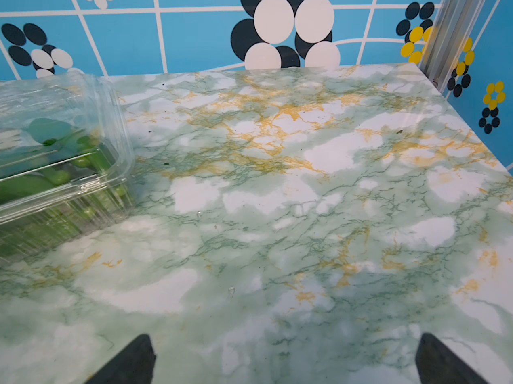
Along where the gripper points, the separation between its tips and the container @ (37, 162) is 122 millimeters.
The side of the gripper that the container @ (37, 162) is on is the left.
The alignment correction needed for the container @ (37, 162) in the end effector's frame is 175 millimeters to the left and 20 millimeters up.
